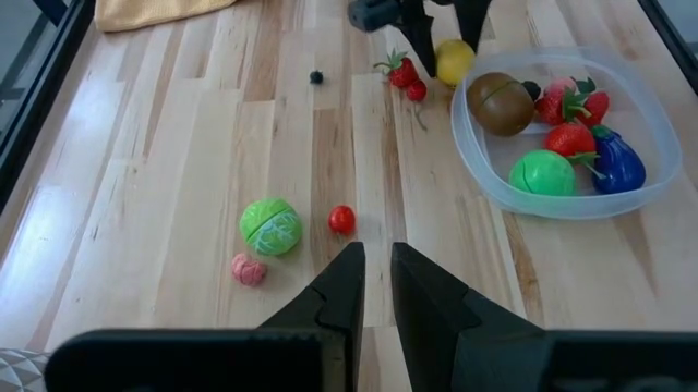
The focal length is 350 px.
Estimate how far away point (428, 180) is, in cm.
33.0
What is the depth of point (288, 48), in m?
0.426
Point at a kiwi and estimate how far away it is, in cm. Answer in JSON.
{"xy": [501, 103], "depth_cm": 31.4}
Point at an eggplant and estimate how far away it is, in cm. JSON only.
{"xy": [620, 163], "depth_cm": 29.2}
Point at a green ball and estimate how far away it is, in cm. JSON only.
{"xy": [542, 173], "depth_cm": 27.8}
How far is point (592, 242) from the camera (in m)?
0.292
